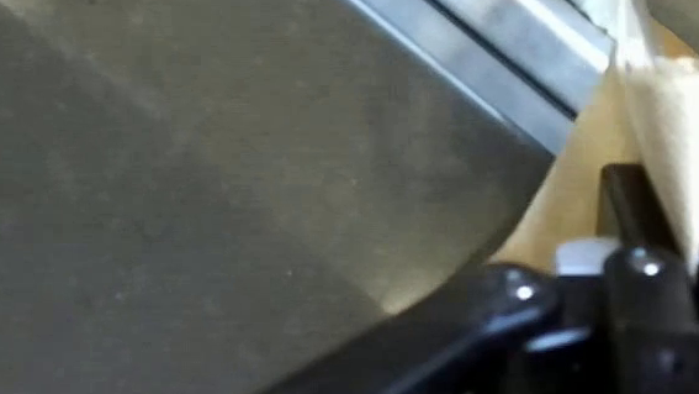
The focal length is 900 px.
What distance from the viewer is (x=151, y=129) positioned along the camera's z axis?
19.3 centimetres

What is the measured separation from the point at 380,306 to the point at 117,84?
2.76 inches

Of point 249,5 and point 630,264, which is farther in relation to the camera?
point 249,5

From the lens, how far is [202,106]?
188 mm

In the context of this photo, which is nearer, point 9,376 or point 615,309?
point 615,309

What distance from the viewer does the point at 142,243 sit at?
20.2 cm

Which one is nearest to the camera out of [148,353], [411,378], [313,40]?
[411,378]

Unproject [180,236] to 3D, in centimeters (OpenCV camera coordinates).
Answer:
(-3.5, 0.8, 19.9)

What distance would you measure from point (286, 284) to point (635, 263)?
90mm

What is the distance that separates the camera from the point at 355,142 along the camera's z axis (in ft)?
0.59

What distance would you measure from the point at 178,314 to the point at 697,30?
3.011ft

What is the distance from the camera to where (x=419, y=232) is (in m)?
0.18

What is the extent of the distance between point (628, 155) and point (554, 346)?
0.06 meters

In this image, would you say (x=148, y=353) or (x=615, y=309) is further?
(x=148, y=353)

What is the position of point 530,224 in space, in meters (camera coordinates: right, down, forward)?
(0.036, 0.005, 0.177)

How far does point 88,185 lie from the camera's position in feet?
0.66

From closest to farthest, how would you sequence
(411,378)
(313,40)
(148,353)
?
(411,378) < (313,40) < (148,353)

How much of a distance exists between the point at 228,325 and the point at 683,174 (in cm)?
10.7

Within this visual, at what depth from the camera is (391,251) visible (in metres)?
0.19

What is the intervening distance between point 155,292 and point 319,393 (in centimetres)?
11.1

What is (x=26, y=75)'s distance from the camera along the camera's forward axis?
0.20 metres

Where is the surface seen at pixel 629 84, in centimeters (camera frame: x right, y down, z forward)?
(4.9, -2.0, 15.4)

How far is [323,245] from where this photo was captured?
191 mm
